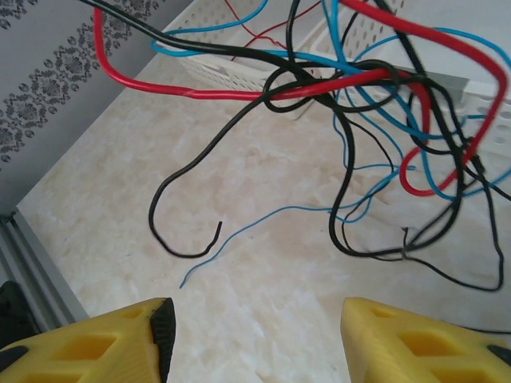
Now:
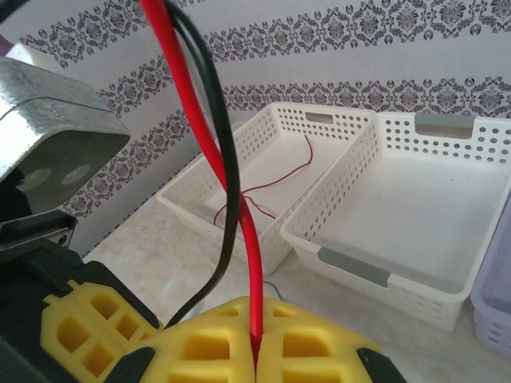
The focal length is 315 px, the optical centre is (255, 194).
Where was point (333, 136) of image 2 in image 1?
out of view
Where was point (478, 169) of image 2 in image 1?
out of view
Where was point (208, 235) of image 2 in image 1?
[224, 82]
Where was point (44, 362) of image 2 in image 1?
out of view
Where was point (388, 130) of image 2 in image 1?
out of view
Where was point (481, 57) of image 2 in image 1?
out of view
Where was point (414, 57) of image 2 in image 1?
out of view
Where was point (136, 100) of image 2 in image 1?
out of view
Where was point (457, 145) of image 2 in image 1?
out of view
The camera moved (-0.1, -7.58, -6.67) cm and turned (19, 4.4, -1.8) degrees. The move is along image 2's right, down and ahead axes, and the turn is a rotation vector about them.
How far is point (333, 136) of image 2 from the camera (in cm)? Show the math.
In image 1: out of view, so can't triangulate
Estimated depth ≈ 62.4 cm
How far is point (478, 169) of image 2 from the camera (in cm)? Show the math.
In image 1: out of view, so can't triangulate
Estimated depth ≈ 46.0 cm
